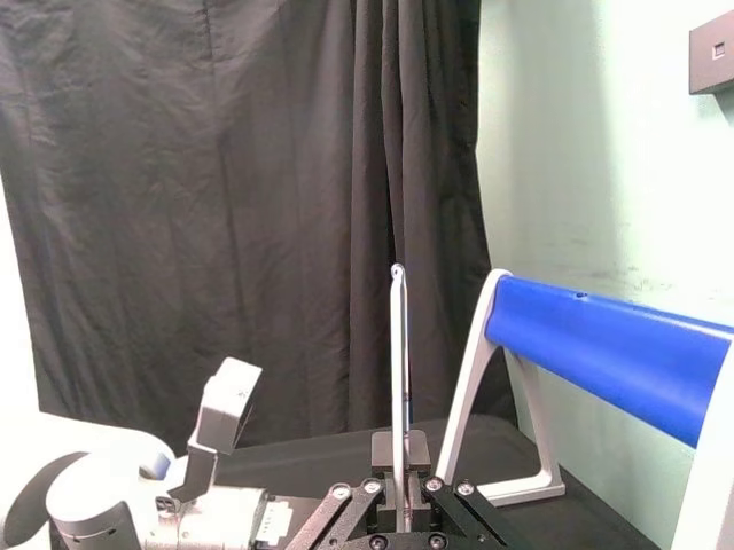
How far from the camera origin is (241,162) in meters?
1.19

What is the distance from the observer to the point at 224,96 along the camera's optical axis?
1.17 metres

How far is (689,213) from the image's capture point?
67.1cm

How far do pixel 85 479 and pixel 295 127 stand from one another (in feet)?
3.24

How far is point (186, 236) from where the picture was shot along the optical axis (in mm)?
1241

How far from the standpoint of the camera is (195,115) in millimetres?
1193

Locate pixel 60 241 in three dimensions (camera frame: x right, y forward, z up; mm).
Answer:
(-909, 1307, 120)

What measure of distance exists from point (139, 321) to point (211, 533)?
113.5cm

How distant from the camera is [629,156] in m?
0.78

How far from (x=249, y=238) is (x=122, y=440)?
0.89 m

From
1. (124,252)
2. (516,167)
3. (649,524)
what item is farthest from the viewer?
(124,252)

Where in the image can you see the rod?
[396,368]

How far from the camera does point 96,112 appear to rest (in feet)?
4.08

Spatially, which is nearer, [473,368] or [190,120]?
[473,368]

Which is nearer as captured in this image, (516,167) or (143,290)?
(516,167)

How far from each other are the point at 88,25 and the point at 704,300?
5.136 feet

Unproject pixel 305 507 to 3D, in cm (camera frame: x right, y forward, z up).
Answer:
(-5.0, 34.0, -17.0)

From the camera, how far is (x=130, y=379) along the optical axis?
132.5cm
